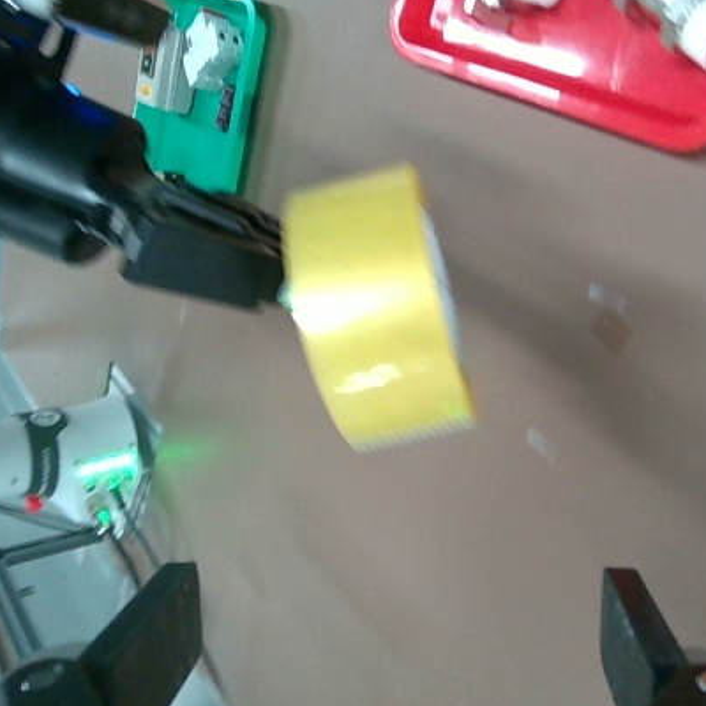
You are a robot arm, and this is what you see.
My fingers need to get to the tape near (368, 299). Left or right, up or down, forward or back, by how much each in centimeters? Number only. Positive means right and up and forward.
Answer:
-2.3, +5.9, +12.8
My fingers need to get to the red tray near (576, 60). Left or right, up or down, forward or back, by how much each in centimeters? Number only. Positive means right and up and forward.
Answer:
+10.6, +22.1, +37.0
